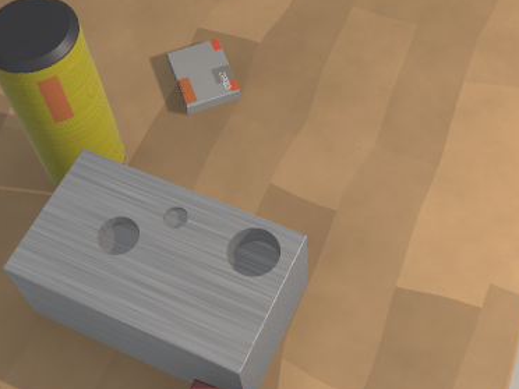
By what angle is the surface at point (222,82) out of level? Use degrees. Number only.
0
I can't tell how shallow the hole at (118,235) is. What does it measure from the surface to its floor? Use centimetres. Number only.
0.9
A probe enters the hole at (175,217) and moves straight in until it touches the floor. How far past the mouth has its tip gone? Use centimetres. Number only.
0.3
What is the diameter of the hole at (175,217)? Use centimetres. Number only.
1.3
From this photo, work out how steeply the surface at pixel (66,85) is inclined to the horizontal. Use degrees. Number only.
90
